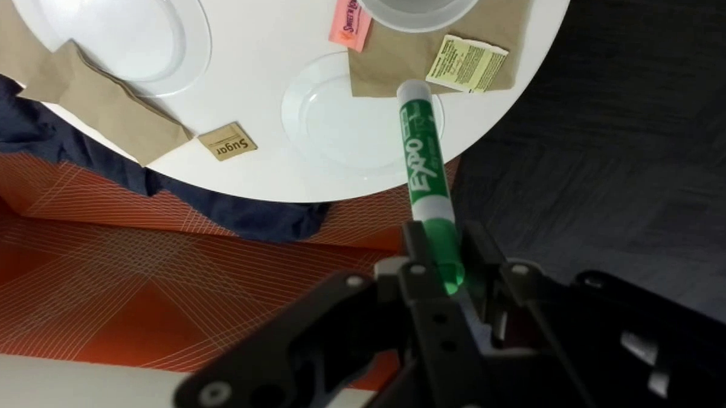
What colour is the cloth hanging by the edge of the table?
The cloth is dark navy blue.
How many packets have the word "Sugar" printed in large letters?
Just one.
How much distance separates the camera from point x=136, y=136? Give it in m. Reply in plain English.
Estimated at 0.544m.
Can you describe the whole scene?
A gripper holds an Expo marker near the edge of a round white table. On the table are clear plates, brown napkins, a pale bowl or cup and a few sweetener packets. Beside the table are a dark cloth, an orange-red surface patterned with thin pale lines, and a dark floor.
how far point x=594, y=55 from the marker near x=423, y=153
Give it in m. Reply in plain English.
roughly 1.266m
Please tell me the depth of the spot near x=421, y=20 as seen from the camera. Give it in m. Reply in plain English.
I'd estimate 0.303m.
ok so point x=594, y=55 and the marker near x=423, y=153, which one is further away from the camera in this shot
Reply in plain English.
My answer is point x=594, y=55.
